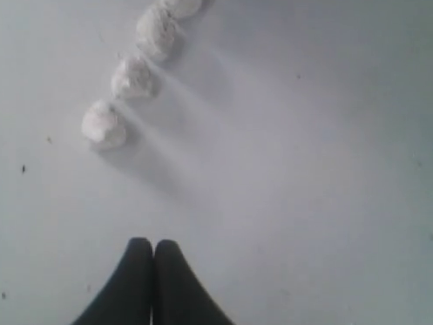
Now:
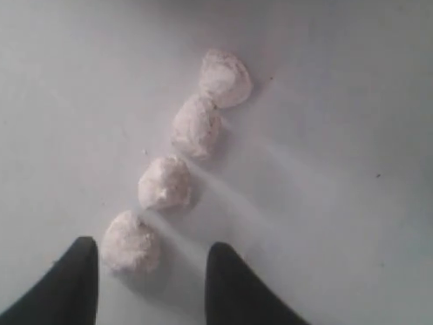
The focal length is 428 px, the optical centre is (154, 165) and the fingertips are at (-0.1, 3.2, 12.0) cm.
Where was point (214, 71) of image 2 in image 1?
out of view
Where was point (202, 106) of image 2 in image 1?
[158, 14]
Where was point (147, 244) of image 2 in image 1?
[115, 124]
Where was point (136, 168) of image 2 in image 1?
[109, 66]
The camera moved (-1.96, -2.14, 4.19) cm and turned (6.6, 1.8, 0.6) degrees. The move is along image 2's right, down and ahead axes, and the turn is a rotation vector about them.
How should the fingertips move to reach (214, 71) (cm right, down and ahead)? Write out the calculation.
Match in image 1: out of view, so can't triangulate
Estimated depth: about 14.0 cm
Right of the camera = (x - centre x) * depth / focal length = (214 - 154) * 14.0 / 428 = 2.0 cm
Down from the camera = (y - centre y) * depth / focal length = (71 - 165) * 14.0 / 428 = -3.1 cm
Offset = (right, down, depth) - fingertips = (2.0, -3.1, 14.0) - (-0.1, 3.2, 12.0) = (2.1, -6.3, 2.0) cm
Would the fingertips close on that exact spot? no
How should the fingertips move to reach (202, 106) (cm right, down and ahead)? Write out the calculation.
Match in image 1: (158, 14)
Lens distortion: small
Corrected for the turn = (158, 14) rotated by (-6.6, -1.8, -0.6) degrees = (143, 68)
Disparity in x = 143 - 202 = -59 px
Pixels from centre = 143 - 154 = -11 px
Depth = (focal length * move right - pixels from centre * move ahead) / disparity = (428 * (-1.96) - (-11) * 4.19) / (-59) = (-838.88 - (-46.09)) / (-59) = -792.79 / (-59) = 13.4 cm
Right of the camera = (x - centre x) * depth / focal length = (202 - 154) * 13.4 / 428 = 1.5 cm
Down from the camera = (y - centre y) * depth / focal length = (106 - 165) * 13.4 / 428 = -1.8 cm
Offset = (right, down, depth) - fingertips = (1.5, -1.8, 13.4) - (-0.1, 3.2, 12.0) = (1.6, -5.0, 1.4) cm
Would the fingertips close on that exact spot? no
